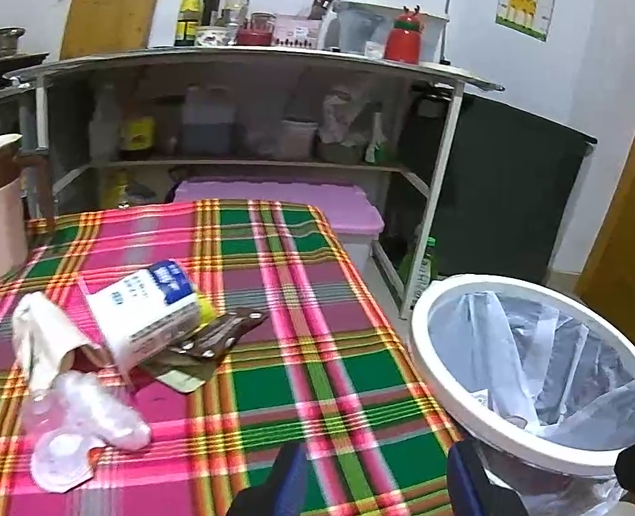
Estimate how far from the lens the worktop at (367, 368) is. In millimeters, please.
about 268 mm
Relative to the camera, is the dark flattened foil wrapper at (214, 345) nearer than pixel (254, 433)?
no
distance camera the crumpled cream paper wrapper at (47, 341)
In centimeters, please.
about 21.5 cm
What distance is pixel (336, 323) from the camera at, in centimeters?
about 31.1 cm
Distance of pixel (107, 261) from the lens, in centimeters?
about 37.1 cm
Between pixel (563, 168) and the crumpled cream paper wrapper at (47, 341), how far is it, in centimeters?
about 154.0 cm
